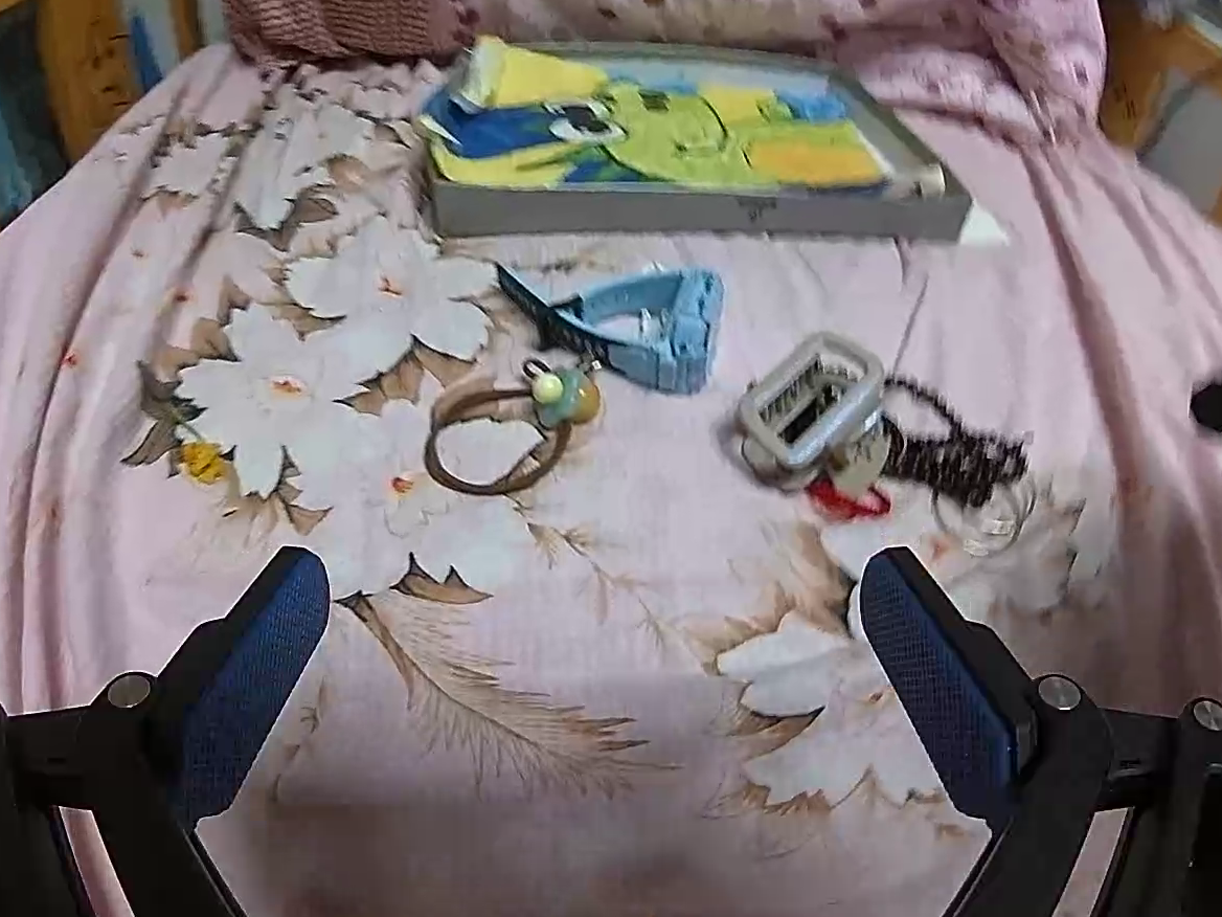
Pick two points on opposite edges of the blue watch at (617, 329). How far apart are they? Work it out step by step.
Physical size ~ 7.8 cm
Edges: (538, 328), (718, 331)
Size in pixels = sqrt((718 - 538)**2 + (331 - 328)**2) = 180 px
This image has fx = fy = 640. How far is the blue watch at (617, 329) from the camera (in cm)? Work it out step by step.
Depth = focal length * physical size / size in pixels = 640 * 7.8 / 180 = 27.7 cm
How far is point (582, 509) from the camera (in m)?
0.222
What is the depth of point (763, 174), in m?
0.421
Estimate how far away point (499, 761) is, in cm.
15.5
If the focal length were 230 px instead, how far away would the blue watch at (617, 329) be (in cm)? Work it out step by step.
Depth = focal length * physical size / size in pixels = 230 * 7.8 / 180 = 10.0 cm
